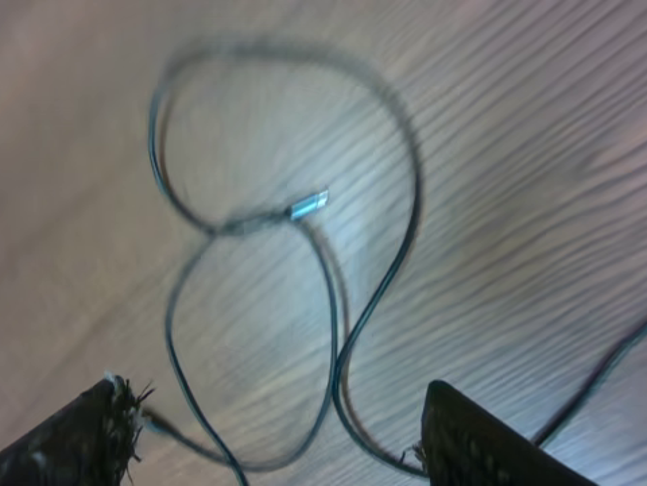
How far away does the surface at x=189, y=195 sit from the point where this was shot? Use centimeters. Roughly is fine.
33 centimeters

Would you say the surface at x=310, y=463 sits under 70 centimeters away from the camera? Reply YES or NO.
YES

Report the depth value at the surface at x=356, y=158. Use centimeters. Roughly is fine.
31 centimeters

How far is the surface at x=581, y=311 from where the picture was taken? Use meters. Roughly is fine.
0.29 meters

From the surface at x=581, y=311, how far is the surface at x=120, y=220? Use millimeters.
341 millimeters

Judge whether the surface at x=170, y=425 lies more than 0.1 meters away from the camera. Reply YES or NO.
YES

